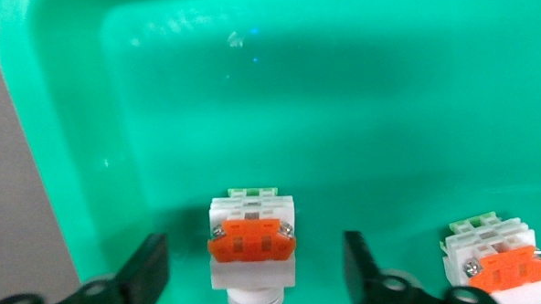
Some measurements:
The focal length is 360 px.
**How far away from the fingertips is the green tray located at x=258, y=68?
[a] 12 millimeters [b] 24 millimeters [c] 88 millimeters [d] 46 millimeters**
c

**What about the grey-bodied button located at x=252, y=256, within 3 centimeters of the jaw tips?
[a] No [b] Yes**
b

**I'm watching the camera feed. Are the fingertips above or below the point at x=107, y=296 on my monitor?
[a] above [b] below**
a

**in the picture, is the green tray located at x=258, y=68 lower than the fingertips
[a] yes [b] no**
b

